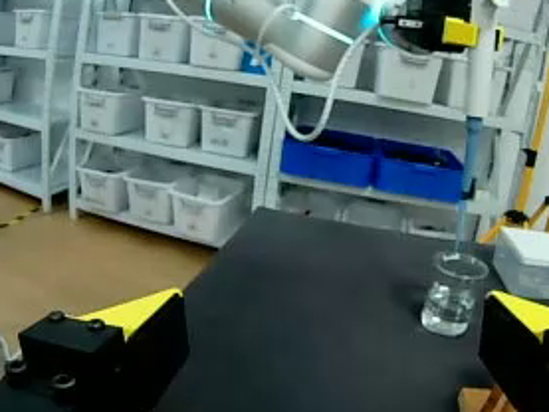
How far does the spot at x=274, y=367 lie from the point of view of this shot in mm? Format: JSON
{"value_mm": 376}
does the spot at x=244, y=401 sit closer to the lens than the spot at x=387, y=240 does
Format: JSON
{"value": true}
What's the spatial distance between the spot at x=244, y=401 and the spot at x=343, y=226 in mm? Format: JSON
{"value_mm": 470}
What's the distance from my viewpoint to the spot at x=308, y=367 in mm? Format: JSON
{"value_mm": 380}
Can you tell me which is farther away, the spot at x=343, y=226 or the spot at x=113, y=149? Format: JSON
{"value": "spot at x=113, y=149"}
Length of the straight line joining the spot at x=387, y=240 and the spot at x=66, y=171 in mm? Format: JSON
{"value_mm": 2502}
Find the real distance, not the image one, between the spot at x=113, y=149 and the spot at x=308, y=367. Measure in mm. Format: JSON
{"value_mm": 2476}
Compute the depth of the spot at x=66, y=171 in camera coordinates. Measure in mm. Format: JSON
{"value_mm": 2597}
